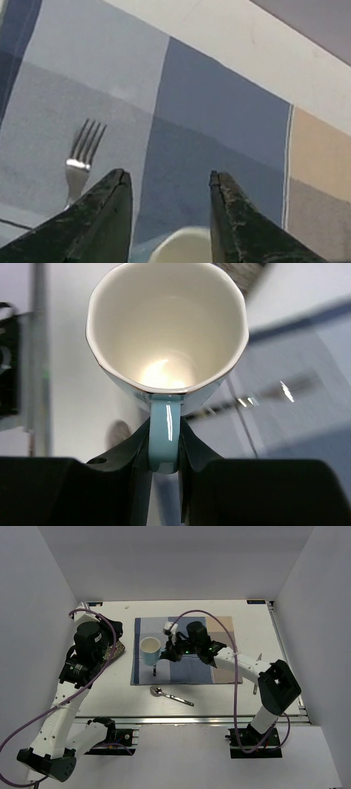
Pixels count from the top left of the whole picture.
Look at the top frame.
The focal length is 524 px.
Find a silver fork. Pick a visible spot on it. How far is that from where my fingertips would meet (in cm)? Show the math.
Where the fingertips would meet: pixel (169, 183), depth ≈ 14.9 cm
Silver fork: pixel (81, 157), depth ≈ 51.6 cm
Forward = object depth - fingertip depth = 51.6 - 14.9 = 36.7 cm
Right of the fingertips ≈ -10.0 cm
Down from the fingertips ≈ 1.6 cm
Total distance = √(forward² + right² + down²) = √(36.7² + (-10.0)² + 1.6²) = 38.1 cm
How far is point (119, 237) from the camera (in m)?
0.122
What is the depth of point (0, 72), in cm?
49.4
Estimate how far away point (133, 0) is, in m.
0.623
